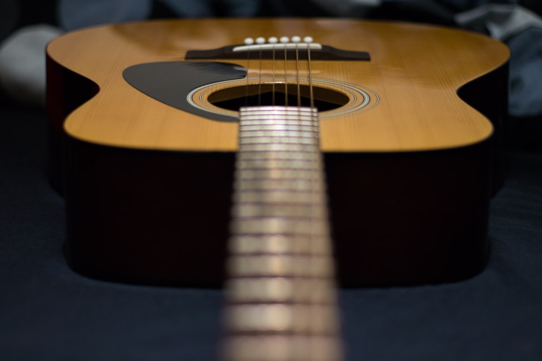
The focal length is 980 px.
(1) Estimate depth: the fret located at <281, 290>.
Solution: The fret located at <281, 290> appears at a camera distance of 0.505m.
(2) checking depth order, the black pickguard located at <181, 81> or the spot at <381, 260> nearer the camera?
Solution: Of the black pickguard located at <181, 81> and the spot at <381, 260>, the lower depth value goes to the spot at <381, 260>.
(3) please estimate depth for the acoustic guitar located at <297, 110>
Solution: The acoustic guitar located at <297, 110> is at a depth of 0.666m.
